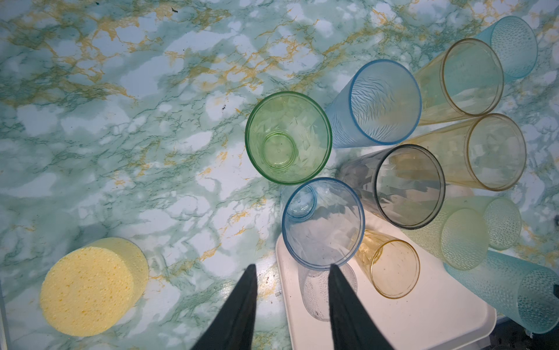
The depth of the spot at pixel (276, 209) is 31.9 cm.
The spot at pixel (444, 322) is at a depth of 35.9 cm.
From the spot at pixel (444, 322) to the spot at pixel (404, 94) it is 40.3 cm.
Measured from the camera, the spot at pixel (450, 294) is 36.2 cm away.
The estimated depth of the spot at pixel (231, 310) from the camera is 6.6 cm.
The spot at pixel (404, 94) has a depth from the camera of 22.1 cm.
